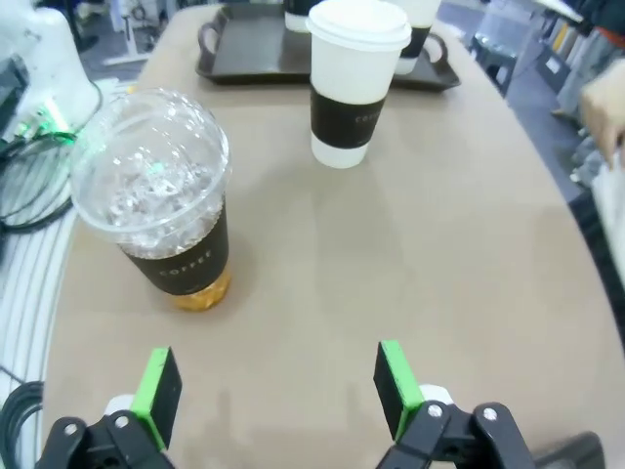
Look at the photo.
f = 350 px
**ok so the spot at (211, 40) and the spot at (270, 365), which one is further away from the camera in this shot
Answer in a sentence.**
Of the pair the spot at (211, 40) and the spot at (270, 365), the one farther out is the spot at (211, 40).

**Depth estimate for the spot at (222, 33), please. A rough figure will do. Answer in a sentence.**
The distance between the lens and the spot at (222, 33) is 528 mm.

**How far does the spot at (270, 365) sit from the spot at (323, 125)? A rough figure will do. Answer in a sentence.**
The segment joining the spot at (323, 125) and the spot at (270, 365) has a length of 226 mm.

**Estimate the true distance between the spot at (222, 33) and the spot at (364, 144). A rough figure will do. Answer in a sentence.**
The actual distance between the spot at (222, 33) and the spot at (364, 144) is close to 383 mm.

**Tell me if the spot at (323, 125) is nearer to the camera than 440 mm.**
Yes.

